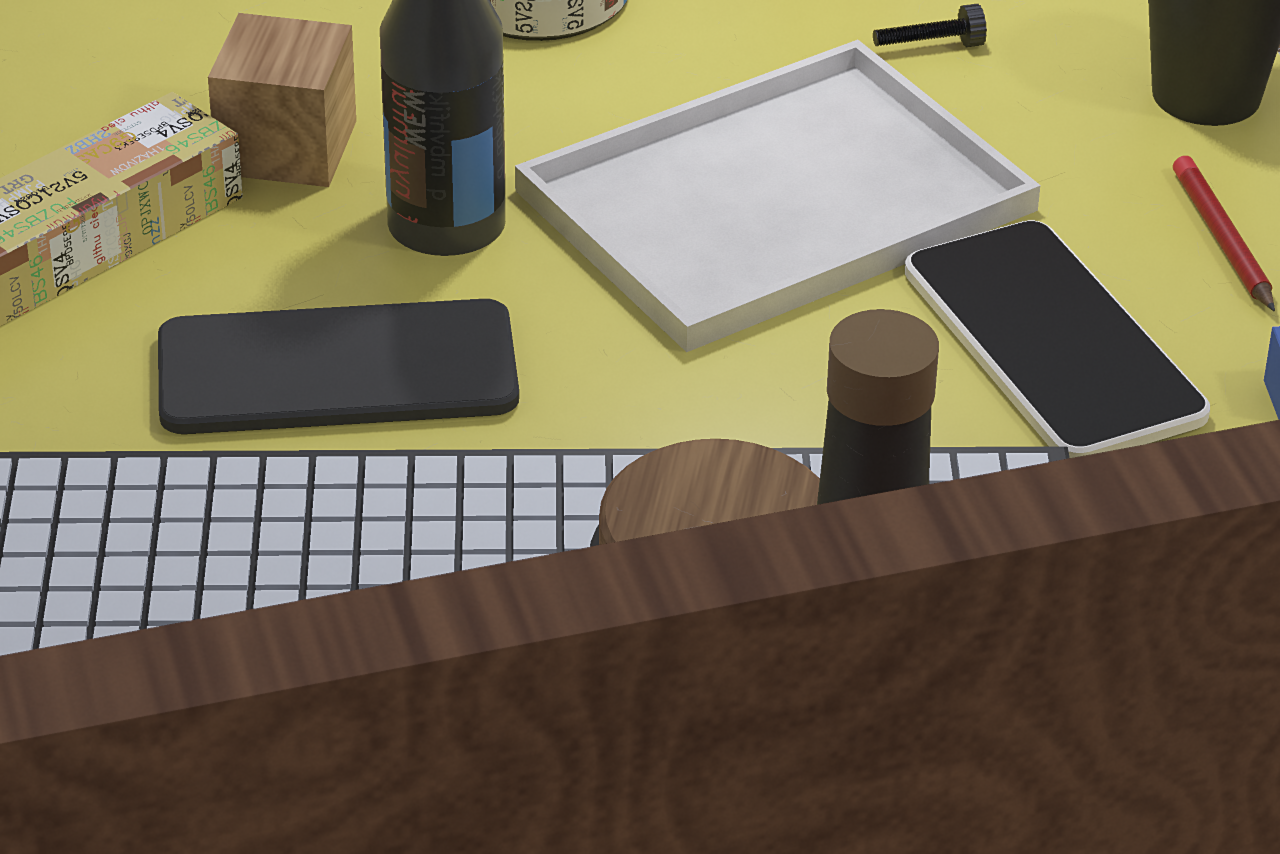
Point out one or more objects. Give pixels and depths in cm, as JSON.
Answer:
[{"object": "bolt", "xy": [961, 27], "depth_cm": 162.2}, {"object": "block", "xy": [286, 96], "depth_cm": 151.4}]

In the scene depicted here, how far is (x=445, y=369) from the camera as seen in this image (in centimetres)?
143.3

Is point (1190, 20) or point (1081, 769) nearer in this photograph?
point (1081, 769)

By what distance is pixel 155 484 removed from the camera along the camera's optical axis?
1.363 m

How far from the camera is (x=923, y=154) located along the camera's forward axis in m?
1.560

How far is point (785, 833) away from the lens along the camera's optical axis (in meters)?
0.627

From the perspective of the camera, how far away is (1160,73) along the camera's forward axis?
5.187 feet

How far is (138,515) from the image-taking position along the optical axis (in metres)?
1.349

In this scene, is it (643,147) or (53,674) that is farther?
(643,147)

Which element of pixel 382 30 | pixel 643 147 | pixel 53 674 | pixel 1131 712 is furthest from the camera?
pixel 643 147

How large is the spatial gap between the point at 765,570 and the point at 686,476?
1.897ft

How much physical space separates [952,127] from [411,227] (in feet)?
0.802

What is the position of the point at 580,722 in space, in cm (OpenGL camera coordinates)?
(-1.0, -4.9, -59.5)

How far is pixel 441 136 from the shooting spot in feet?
4.807

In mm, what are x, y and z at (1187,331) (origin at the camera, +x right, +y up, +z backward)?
(225, 39, -1471)

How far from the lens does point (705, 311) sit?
1455 mm

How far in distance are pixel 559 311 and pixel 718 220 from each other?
90 mm

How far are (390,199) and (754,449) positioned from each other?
364mm
